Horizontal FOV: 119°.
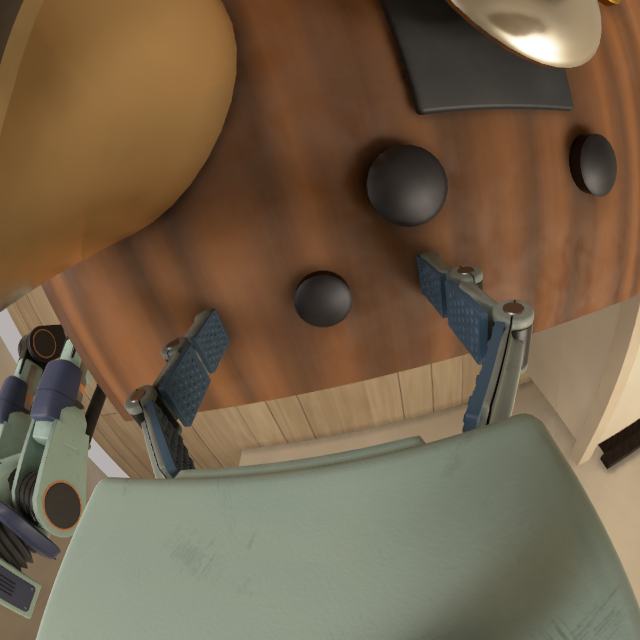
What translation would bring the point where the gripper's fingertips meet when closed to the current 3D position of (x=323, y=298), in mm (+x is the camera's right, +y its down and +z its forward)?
(3, -4, -3)

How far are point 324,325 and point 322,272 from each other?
0.100 ft

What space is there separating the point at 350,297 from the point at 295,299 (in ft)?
0.099

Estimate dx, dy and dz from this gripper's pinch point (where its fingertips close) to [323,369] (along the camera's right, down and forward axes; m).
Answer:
(0.004, 0.040, 0.031)

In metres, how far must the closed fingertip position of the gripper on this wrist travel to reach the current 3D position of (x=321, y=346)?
0.033

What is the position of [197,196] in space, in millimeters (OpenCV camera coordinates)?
(-66, -66, 147)

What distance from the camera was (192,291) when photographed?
0.570 ft

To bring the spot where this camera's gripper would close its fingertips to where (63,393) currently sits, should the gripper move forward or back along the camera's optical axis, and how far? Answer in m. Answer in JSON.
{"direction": "forward", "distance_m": 0.235}

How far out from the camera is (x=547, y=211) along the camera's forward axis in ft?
0.488

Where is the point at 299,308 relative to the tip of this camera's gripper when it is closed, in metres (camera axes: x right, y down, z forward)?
(-0.010, 0.002, 0.000)

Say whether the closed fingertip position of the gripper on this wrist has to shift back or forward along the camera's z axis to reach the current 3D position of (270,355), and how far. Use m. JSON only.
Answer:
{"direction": "forward", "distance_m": 0.025}

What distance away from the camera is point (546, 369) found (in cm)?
99.1

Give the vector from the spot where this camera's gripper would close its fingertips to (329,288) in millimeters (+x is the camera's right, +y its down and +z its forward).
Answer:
(6, -9, -6)

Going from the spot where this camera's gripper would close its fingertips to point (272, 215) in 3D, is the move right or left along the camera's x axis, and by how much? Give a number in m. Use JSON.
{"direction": "left", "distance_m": 0.023}

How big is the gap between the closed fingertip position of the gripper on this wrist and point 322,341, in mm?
30

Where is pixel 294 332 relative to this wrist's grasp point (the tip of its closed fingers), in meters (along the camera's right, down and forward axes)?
(-0.014, 0.016, 0.017)

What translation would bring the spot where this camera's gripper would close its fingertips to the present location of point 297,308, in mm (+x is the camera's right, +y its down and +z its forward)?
(-11, 2, 0)

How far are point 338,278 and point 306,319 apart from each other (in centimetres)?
3.0

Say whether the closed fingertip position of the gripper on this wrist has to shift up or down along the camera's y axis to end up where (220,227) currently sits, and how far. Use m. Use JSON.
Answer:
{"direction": "up", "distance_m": 0.042}

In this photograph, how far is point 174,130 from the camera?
84 mm
